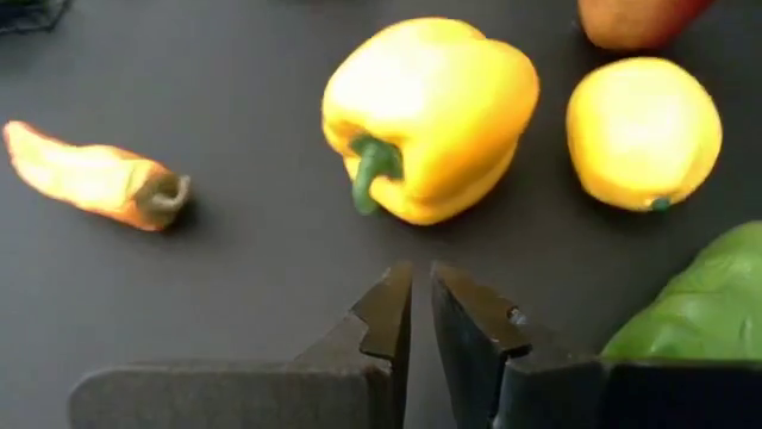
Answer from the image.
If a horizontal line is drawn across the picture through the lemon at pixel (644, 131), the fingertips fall below it.
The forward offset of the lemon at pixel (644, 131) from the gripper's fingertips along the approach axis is 5 cm.
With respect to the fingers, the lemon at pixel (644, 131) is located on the right.
